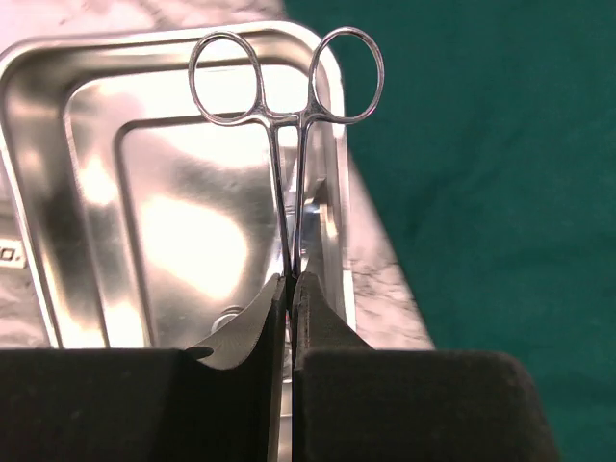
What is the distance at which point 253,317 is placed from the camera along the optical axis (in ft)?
0.32

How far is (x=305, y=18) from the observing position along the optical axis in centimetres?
19.7

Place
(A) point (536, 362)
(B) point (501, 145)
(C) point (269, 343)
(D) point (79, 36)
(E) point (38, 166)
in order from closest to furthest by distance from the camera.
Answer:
(C) point (269, 343) < (D) point (79, 36) < (E) point (38, 166) < (B) point (501, 145) < (A) point (536, 362)

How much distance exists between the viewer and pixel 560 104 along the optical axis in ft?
0.71

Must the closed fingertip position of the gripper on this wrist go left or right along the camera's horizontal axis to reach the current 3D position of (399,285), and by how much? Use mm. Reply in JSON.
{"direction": "right", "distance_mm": 63}

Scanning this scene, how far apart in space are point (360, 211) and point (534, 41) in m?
0.13

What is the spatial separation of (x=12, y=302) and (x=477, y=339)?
296 mm

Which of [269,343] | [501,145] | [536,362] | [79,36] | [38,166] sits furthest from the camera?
[536,362]

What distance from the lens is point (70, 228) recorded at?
8.55 inches

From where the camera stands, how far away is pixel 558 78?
212 mm

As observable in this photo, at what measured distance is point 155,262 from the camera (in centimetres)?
22.8

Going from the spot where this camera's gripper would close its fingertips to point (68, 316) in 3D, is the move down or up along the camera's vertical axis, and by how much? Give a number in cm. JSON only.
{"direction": "down", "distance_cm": 2.8}

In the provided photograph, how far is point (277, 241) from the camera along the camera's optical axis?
22.9 centimetres

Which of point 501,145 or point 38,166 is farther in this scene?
point 501,145

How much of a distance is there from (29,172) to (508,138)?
0.26m

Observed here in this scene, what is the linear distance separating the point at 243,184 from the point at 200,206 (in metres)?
0.03

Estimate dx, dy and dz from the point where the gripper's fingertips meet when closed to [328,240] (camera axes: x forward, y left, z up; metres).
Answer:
(0.055, -0.016, 0.016)

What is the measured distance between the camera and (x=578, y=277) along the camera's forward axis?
0.24 meters

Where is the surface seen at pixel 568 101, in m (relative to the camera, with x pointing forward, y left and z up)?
(0.215, -0.148, 0.078)

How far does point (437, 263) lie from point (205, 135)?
157mm

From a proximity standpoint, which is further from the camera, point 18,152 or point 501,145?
point 501,145

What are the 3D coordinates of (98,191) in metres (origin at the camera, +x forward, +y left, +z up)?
(0.217, 0.124, 0.026)

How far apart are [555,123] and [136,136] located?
242mm

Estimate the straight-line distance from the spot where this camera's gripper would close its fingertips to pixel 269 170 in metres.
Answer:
0.09

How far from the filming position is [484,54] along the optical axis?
20.7cm

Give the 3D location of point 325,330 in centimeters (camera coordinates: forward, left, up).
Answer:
(8.8, -0.3, -2.2)
